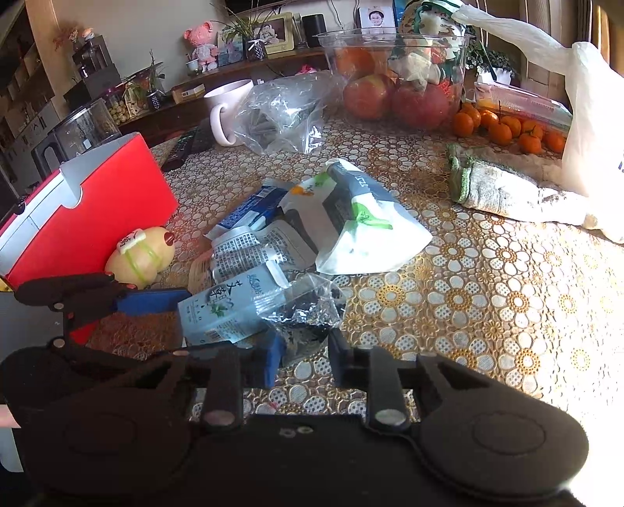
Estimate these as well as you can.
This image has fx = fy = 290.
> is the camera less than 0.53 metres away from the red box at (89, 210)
yep
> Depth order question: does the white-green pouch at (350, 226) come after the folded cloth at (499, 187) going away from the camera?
nope
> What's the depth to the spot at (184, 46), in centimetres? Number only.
151.8
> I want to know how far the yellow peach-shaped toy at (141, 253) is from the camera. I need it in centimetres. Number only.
22.8
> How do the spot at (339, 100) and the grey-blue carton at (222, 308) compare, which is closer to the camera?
grey-blue carton at (222, 308)
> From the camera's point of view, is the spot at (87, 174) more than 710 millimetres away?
nope
